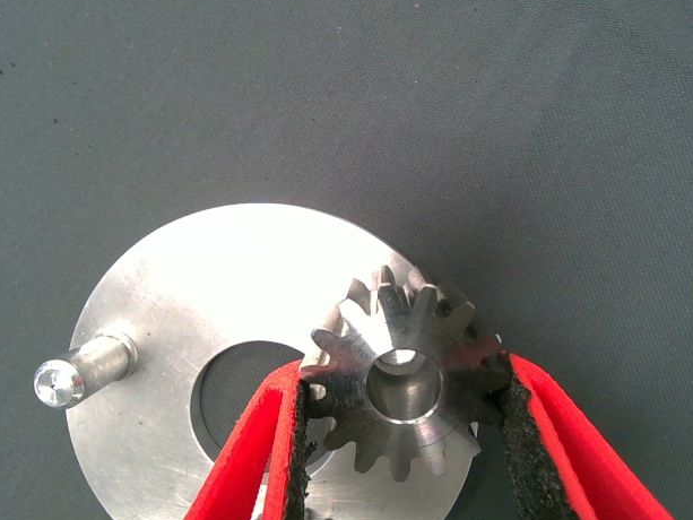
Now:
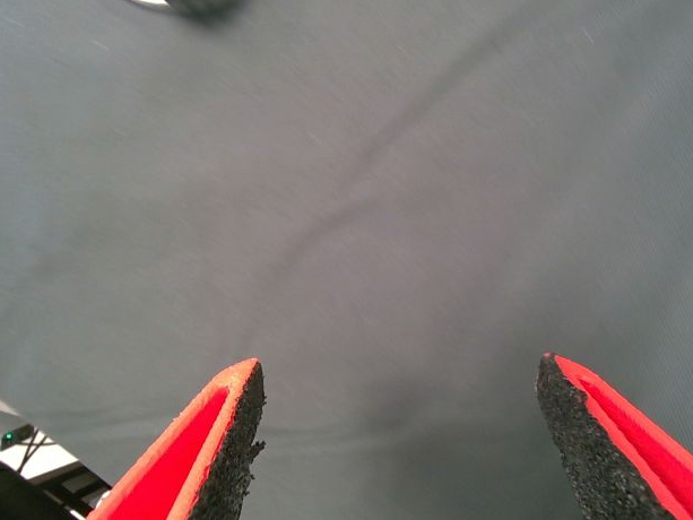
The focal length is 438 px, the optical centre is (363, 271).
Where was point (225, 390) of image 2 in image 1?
on the gripper
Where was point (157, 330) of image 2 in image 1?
out of view
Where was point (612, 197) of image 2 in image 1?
out of view
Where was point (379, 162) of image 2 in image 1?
out of view
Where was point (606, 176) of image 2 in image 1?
out of view
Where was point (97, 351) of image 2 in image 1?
out of view
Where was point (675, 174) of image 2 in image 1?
out of view
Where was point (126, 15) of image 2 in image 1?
out of view
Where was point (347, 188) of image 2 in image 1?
out of view
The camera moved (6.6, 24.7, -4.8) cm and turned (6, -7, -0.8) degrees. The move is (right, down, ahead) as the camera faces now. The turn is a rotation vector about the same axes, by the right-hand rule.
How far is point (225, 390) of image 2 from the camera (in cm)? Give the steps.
In image 1: it moves with the camera, so can't triangulate
Estimated depth ≈ 8.4 cm
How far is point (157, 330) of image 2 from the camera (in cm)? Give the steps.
In image 1: out of view, so can't triangulate
Estimated depth ≈ 20.6 cm
